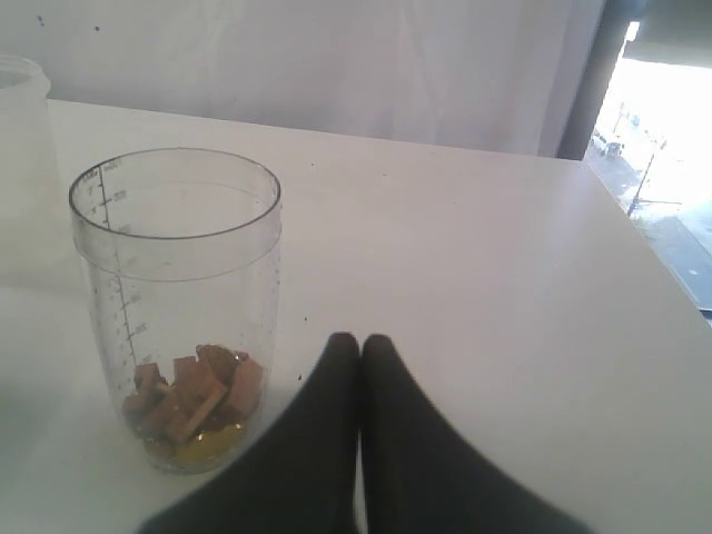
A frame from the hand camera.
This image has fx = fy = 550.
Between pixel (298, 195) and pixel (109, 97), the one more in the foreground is pixel (298, 195).
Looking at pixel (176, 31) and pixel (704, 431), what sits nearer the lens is pixel (704, 431).
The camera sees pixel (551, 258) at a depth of 500 millimetres.
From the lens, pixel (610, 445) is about 320 millimetres away.
